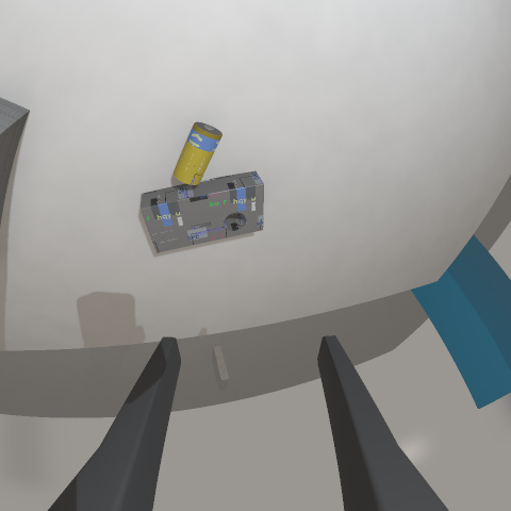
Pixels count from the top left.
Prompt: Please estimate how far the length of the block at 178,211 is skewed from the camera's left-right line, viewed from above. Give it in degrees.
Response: 0°.

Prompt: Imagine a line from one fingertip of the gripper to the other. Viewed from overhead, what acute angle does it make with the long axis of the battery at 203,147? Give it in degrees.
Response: 61°.

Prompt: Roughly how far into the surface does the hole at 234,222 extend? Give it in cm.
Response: 2.0 cm.

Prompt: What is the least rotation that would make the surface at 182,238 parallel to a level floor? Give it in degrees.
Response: 0°.

